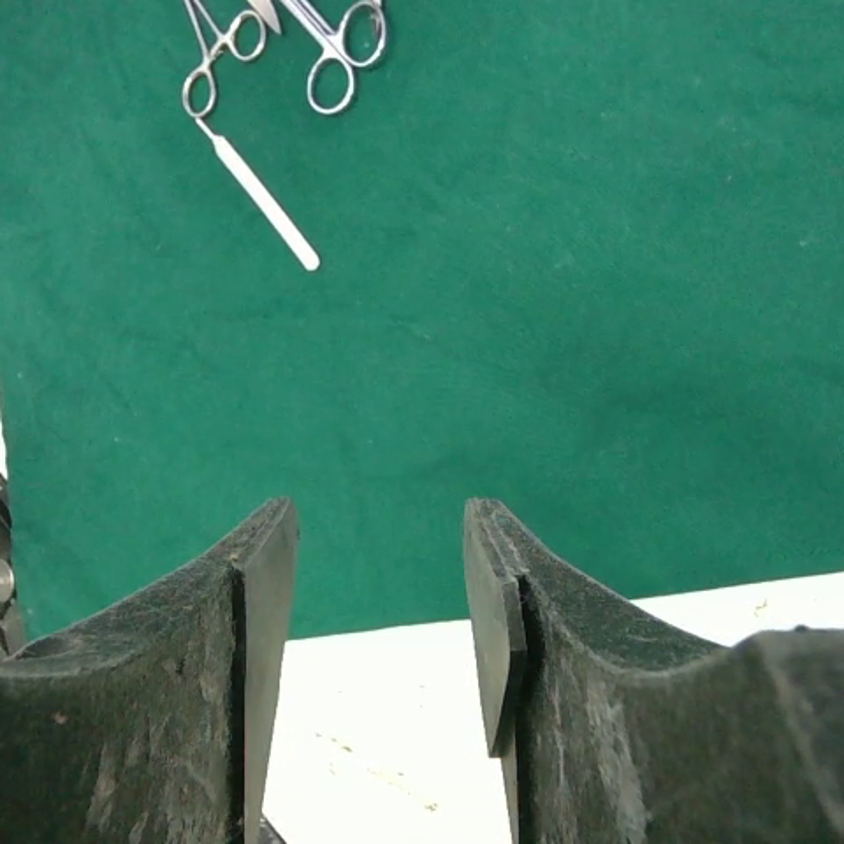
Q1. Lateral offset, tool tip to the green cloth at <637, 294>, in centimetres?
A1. Right 9.4 cm.

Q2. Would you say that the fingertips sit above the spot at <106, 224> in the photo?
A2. No.

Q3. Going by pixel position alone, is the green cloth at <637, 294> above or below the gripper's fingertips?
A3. Above.

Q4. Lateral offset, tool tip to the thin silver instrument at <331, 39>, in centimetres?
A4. Left 2.8 cm.

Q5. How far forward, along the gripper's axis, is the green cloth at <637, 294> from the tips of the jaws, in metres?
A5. 0.121 m.

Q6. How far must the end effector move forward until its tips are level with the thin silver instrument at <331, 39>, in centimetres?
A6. 27.6 cm.

